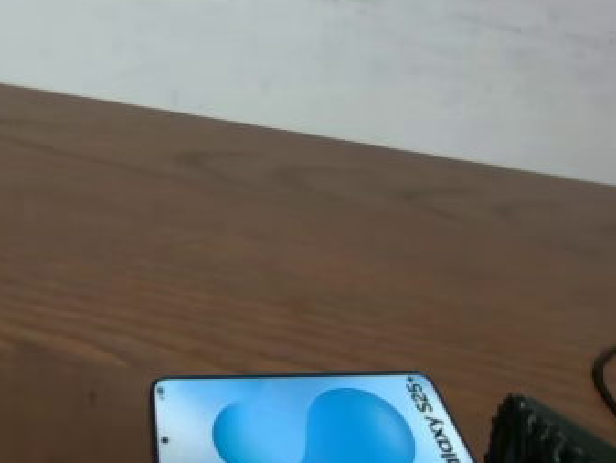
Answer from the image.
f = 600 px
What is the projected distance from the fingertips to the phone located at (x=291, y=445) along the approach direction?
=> About 13.6 centimeters along the axis.
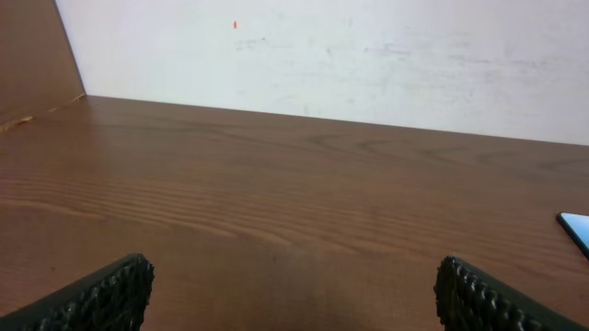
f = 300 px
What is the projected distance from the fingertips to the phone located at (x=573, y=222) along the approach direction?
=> About 22.9 centimeters along the axis.
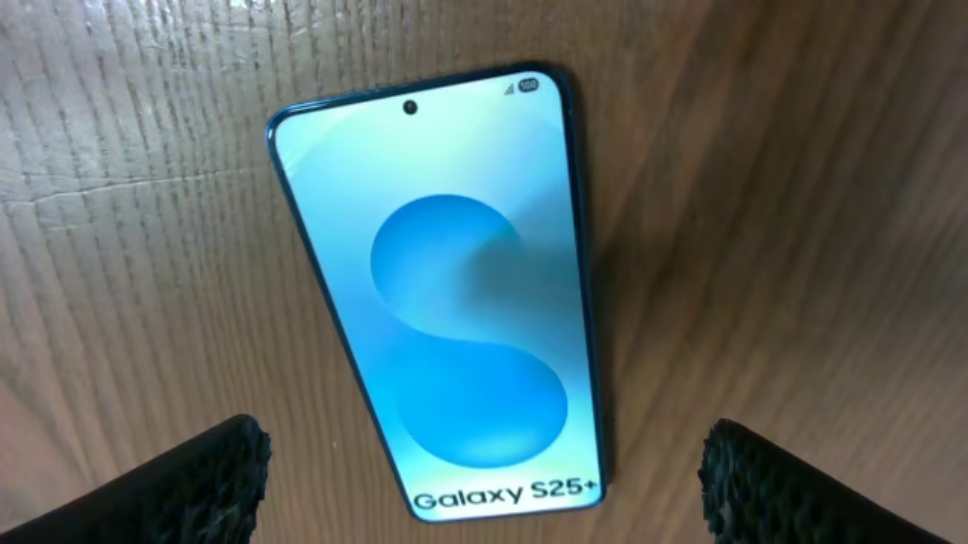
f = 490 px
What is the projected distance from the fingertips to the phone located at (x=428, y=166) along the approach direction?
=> About 5.4 centimeters along the axis.
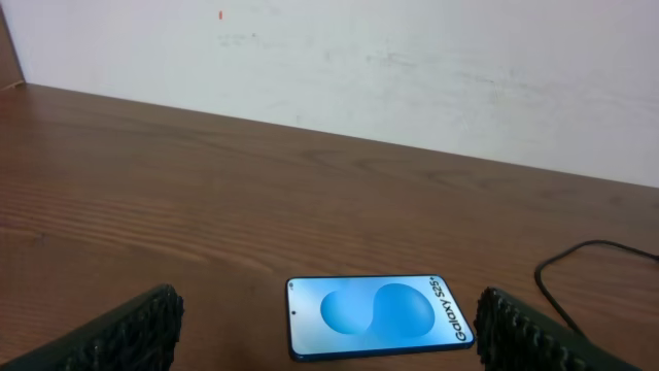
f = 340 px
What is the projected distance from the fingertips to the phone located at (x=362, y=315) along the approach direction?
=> About 13.6 centimeters along the axis.
